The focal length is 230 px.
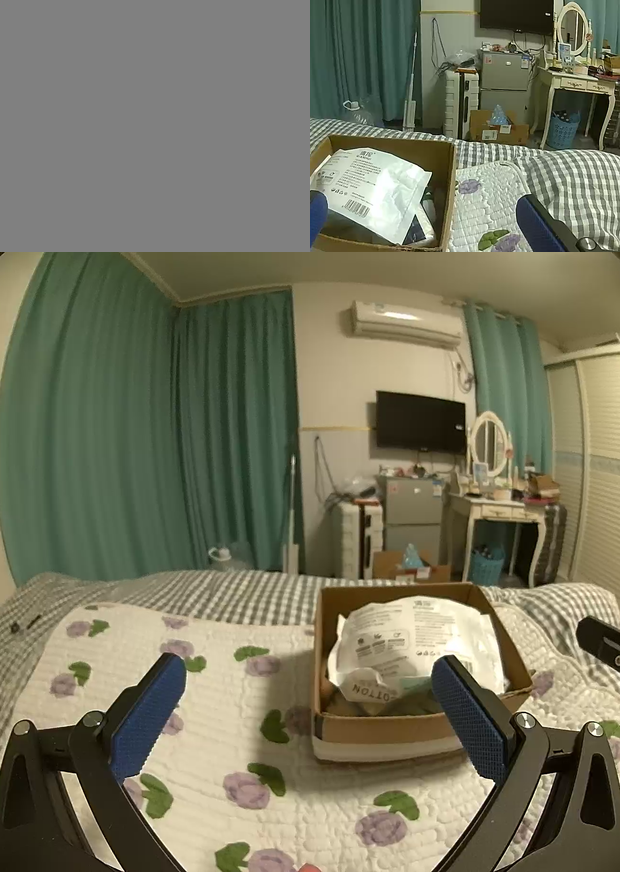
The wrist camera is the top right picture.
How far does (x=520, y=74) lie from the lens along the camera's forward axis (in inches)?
70.60

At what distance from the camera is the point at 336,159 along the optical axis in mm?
259

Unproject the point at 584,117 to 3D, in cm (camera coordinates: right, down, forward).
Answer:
(131.0, -8.9, 222.3)

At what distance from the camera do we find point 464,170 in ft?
1.50

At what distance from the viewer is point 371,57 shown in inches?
79.96

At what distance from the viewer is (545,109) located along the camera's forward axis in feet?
6.50

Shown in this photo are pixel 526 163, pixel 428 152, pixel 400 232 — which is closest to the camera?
pixel 400 232

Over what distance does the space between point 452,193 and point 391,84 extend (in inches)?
81.73

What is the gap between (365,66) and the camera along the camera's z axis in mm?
2084

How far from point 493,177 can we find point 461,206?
0.08 m

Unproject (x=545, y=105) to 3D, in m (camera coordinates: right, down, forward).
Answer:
(0.747, -0.183, 1.984)

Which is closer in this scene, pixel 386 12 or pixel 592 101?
pixel 386 12

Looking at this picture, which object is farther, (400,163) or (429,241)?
(400,163)

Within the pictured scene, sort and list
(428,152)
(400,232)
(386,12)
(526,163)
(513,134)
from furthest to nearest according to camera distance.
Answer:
(386,12) > (513,134) > (526,163) > (428,152) > (400,232)

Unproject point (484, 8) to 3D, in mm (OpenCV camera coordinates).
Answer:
(210, -1050, 1847)

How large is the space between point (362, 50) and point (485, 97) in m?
1.30

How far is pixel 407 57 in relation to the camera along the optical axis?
2.09 m

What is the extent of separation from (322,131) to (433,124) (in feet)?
5.76

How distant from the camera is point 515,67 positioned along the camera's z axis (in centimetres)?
176.9

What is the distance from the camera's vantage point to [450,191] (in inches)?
10.61

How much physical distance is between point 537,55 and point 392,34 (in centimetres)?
142.0

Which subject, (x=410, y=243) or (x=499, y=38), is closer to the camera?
(x=410, y=243)

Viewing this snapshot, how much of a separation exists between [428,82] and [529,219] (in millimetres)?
2125
